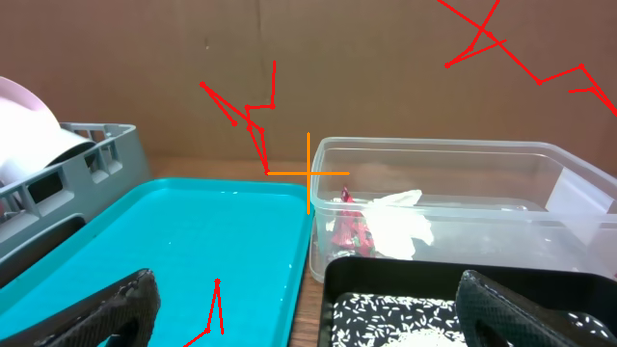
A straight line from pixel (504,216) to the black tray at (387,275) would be 12.2 cm long.
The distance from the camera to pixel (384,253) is 31.8 cm.
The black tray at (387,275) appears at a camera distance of 31.7 cm.
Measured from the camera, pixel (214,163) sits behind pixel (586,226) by 36.0 cm.
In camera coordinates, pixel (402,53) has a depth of 52.3 cm.
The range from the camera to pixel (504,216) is 27.8 cm.
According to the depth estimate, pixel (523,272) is 29.0 cm from the camera.
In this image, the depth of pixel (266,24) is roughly 53.2 cm.
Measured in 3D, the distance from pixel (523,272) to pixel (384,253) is 12.8 cm.
